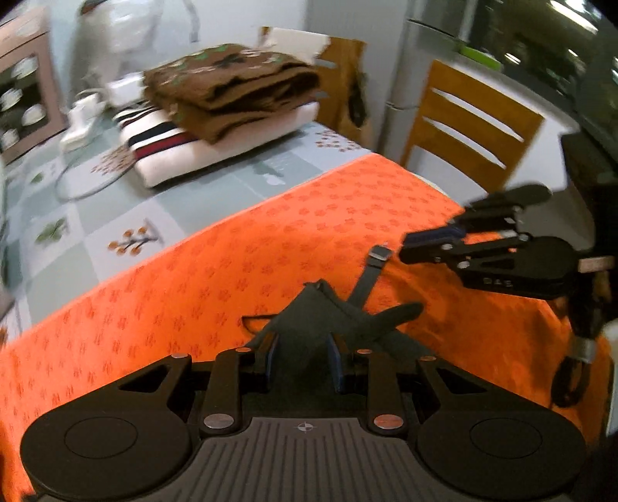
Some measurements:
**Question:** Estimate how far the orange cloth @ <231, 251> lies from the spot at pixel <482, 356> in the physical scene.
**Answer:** 9.9 in

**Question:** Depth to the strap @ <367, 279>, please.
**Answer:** 10.2 in

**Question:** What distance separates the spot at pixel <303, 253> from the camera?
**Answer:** 10.8 in

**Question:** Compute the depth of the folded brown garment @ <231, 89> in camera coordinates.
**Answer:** 10.6 in

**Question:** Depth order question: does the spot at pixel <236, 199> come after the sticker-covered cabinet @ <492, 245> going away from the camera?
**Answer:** No sticker-covered cabinet in this image

